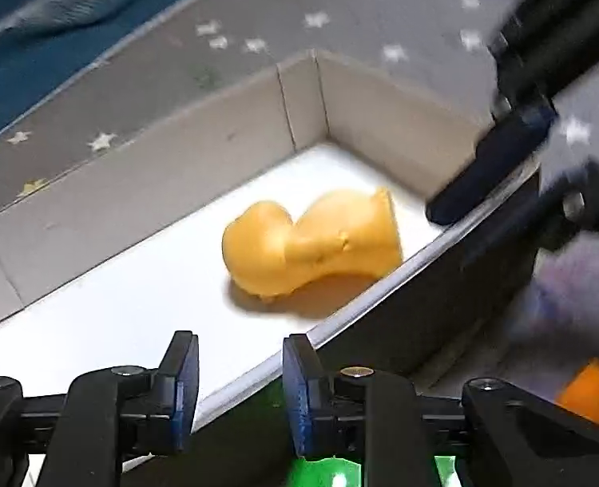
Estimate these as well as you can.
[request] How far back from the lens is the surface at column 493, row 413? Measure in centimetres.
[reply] 8.6 cm
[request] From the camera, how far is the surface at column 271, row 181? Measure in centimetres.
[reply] 37.7 cm
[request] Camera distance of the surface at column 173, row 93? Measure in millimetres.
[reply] 501 mm
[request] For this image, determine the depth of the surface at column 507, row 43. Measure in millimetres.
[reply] 184 mm
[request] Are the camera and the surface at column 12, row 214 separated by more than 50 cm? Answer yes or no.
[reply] no
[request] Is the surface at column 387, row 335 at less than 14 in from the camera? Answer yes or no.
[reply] yes
